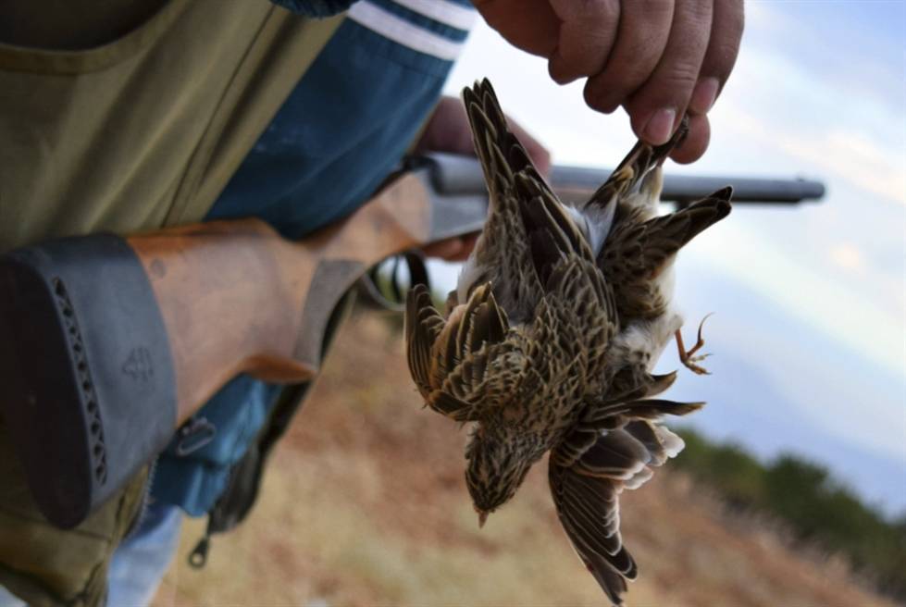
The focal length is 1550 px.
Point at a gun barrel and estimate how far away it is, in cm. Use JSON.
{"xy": [590, 181], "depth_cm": 153.7}
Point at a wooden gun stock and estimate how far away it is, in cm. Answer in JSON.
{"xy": [266, 288], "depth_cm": 125.6}
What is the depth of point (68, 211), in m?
1.05
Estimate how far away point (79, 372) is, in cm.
102.5
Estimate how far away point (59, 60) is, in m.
0.98
